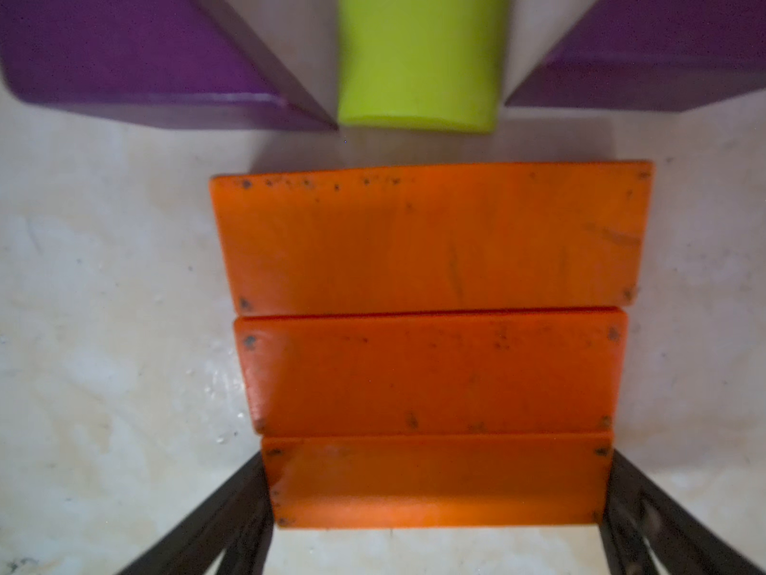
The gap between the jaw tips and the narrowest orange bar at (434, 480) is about 12 millimetres.
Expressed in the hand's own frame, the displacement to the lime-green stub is 3 millimetres left, 95 millimetres up and 7 millimetres forward.
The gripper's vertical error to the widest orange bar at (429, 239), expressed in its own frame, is 66 millimetres up.
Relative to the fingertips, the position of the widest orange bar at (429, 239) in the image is higher.
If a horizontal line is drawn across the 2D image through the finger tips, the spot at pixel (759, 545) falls below it.
